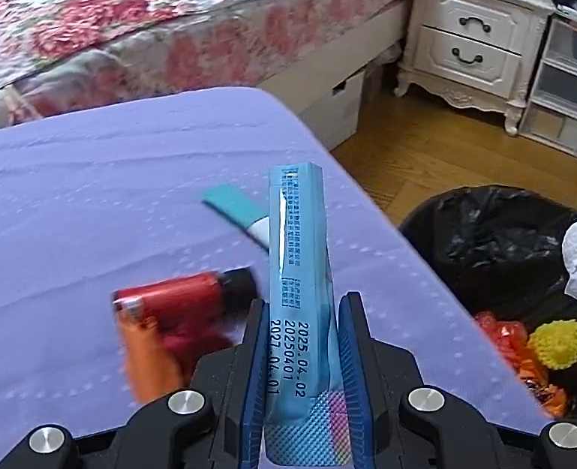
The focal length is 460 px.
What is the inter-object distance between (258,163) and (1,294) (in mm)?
195

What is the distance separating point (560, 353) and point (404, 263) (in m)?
0.228

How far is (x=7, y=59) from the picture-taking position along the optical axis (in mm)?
471

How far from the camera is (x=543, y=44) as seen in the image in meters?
1.433

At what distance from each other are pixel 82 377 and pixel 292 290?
0.139m

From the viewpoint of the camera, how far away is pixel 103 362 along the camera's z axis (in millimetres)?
204

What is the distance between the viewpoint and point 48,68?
504 millimetres

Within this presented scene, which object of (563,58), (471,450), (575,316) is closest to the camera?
(471,450)

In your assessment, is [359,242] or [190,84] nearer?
[359,242]

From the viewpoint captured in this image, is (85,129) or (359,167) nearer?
(85,129)

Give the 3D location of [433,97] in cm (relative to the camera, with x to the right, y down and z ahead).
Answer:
(62.3, -58.2, 185.3)

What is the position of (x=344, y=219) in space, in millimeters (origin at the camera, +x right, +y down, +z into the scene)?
(35, -9, 284)

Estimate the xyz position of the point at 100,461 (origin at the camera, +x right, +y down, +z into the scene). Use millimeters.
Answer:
(-33, 40, 69)

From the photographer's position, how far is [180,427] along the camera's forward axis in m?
0.072

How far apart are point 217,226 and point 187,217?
0.021m

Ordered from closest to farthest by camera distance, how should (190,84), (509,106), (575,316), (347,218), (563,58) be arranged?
(347,218), (575,316), (190,84), (563,58), (509,106)

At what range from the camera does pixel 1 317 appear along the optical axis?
21.4 centimetres

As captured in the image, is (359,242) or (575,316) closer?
(359,242)

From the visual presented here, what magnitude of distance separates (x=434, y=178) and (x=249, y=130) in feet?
3.868

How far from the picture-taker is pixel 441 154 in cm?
152.5

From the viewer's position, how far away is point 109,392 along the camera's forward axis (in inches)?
7.58

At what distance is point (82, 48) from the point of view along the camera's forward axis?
0.539m

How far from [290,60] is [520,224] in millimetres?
726
